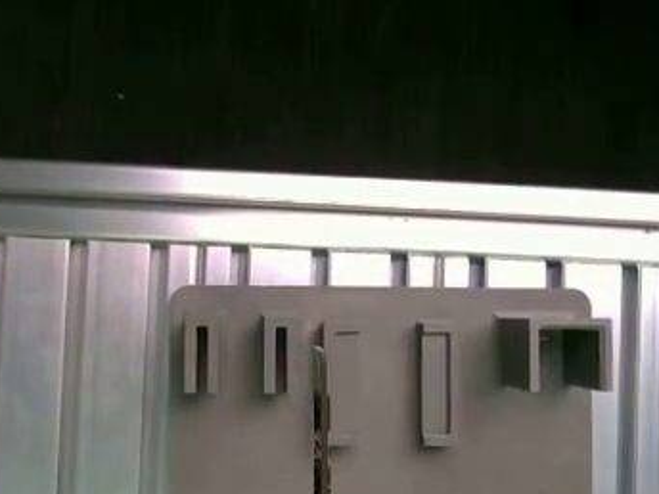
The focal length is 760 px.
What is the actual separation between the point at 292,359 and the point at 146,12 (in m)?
0.954

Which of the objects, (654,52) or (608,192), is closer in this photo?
(608,192)

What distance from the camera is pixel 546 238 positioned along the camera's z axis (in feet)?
1.286

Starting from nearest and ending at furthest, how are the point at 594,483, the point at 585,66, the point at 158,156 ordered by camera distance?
the point at 594,483
the point at 158,156
the point at 585,66

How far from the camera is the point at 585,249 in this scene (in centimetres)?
39.3

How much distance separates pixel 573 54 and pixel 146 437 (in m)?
1.080

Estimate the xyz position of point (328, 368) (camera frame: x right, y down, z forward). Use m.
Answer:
(-0.001, 0.057, 0.356)

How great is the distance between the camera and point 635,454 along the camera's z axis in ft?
1.271

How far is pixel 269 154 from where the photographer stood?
117.0 cm

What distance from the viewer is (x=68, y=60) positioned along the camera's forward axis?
114.1cm

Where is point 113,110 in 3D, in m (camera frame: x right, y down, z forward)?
(-0.328, -0.208, 1.145)

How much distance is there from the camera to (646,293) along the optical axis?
0.396m

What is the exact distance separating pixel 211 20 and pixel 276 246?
886mm

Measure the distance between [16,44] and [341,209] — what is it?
0.937m

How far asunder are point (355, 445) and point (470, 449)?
5.6 cm

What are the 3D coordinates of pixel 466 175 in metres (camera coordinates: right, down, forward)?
(0.212, -0.111, 1.208)

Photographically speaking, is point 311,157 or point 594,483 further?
point 311,157

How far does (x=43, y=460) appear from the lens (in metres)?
0.353

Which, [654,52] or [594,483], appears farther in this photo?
[654,52]

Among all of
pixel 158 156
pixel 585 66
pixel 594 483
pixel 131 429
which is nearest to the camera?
pixel 131 429

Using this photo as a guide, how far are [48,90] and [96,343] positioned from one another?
883 mm

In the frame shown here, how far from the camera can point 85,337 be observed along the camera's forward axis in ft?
1.181

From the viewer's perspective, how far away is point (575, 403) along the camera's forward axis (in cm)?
38.0
